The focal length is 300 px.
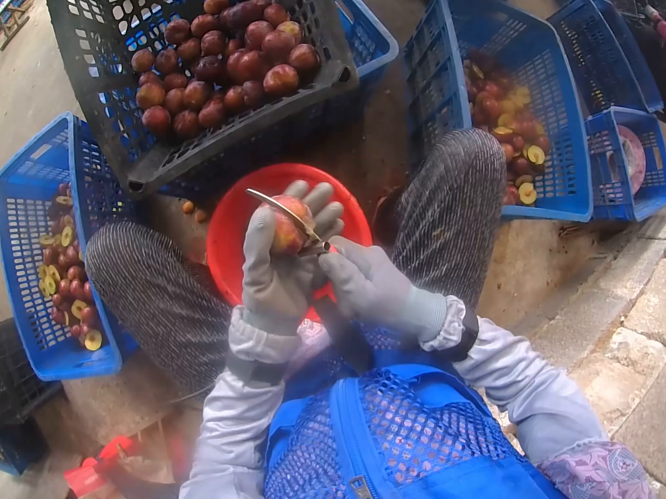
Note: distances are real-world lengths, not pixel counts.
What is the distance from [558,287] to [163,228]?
1273 mm

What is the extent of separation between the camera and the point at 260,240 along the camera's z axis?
0.757 feet

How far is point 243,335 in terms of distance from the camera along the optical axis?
25.6 cm

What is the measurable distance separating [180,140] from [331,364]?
1.522ft

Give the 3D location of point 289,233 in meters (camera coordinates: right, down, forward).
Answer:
(-0.037, -0.013, 0.247)

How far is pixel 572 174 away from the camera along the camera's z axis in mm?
547

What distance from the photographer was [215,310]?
14.18 inches

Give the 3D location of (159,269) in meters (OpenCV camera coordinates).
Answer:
(-0.216, 0.024, 0.322)

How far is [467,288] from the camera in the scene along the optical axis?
1.125ft

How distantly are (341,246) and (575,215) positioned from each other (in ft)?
1.812

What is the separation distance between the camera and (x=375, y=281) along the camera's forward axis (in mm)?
262

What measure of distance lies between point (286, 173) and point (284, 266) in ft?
0.821

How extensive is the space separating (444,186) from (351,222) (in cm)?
21.5

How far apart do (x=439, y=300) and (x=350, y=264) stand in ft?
0.342

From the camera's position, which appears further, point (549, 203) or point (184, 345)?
point (549, 203)

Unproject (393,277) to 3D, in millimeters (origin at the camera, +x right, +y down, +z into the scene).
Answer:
(57, 26, 275)

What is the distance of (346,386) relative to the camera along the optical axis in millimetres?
199

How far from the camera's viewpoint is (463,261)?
0.332m

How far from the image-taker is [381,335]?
0.362m
